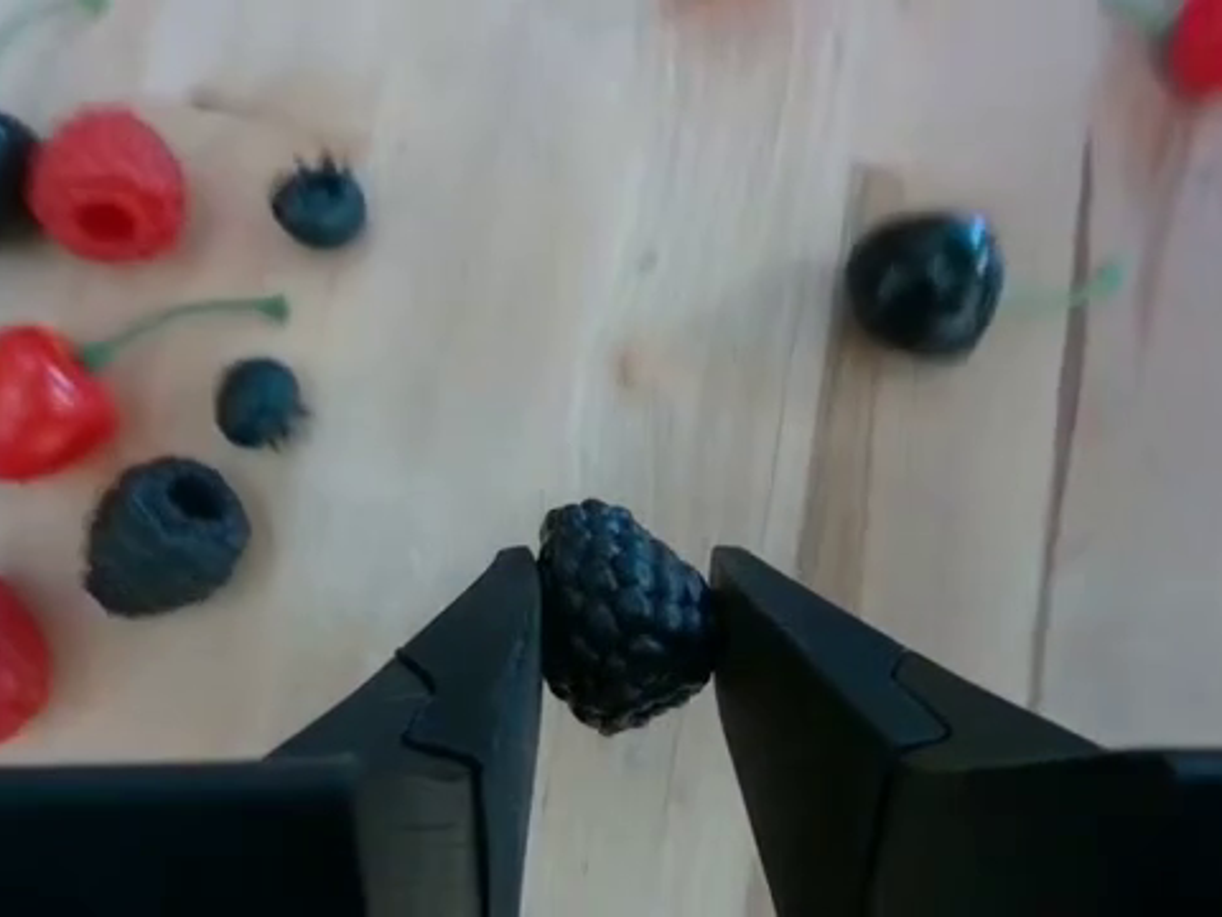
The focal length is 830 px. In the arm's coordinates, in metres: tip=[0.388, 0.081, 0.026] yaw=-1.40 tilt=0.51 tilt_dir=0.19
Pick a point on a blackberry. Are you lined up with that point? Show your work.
Blackberry: at (632, 627)
Spot straight below the gripper: (643, 596)
Error right in the image ≈ -0.002 m
Error up in the image ≈ -0.003 m
Image right, in the arm's axes = (cos(yaw), sin(yaw)) = (cos(-1.40), sin(-1.40)) = (0.170, -0.985)
Image up, in the arm's axes = (-sin(yaw), cos(yaw)) = (0.985, 0.170)
Move = error right · image right + error up · image up = -0.002 · (0.170, -0.985) + (-0.003) · (0.985, 0.170) = (-0.003, 0.001) m
Target = tip + move = (0.388, 0.081) + (-0.003, 0.001) = (0.385, 0.082) m
Distance to move = √((-0.003)² + 0.001²) = 0.003 m
Lined up (within 0.02 m)? 0.003 < 0.02, so yes
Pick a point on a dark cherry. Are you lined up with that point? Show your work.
Dark cherry: at (927, 263)
Spot straight below the gripper: (643, 596)
Error right in the image ≈ 0.047 m
Error up in the image ≈ 0.053 m
Image right, in the arm's axes = (cos(yaw), sin(yaw)) = (cos(-1.40), sin(-1.40)) = (0.170, -0.985)
Image up, in the arm's axes = (-sin(yaw), cos(yaw)) = (0.985, 0.170)
Move = error right · image right + error up · image up = 0.047 · (0.170, -0.985) + 0.053 · (0.985, 0.170) = (0.060, -0.037) m
Target = tip + move = (0.388, 0.081) + (0.060, -0.037) = (0.448, 0.044) m
Distance to move = √(0.060² + (-0.037)²) = 0.070 m
Lined up (within 0.02 m)? 0.070 ≥ 0.02, so no
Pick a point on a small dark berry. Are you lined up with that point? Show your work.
Small dark berry: at (169, 533)
Spot straight below the gripper: (643, 596)
Error right in the image ≈ -0.069 m
Error up in the image ≈ 0.009 m
Image right, in the arm's axes = (cos(yaw), sin(yaw)) = (cos(-1.40), sin(-1.40)) = (0.170, -0.985)
Image up, in the arm's axes = (-sin(yaw), cos(yaw)) = (0.985, 0.170)
Move = error right · image right + error up · image up = -0.069 · (0.170, -0.985) + 0.009 · (0.985, 0.170) = (-0.003, 0.069) m
Target = tip + move = (0.388, 0.081) + (-0.003, 0.069) = (0.385, 0.150) m
Distance to move = √((-0.003)² + 0.069²) = 0.069 m
Lined up (within 0.02 m)? 0.069 ≥ 0.02, so no
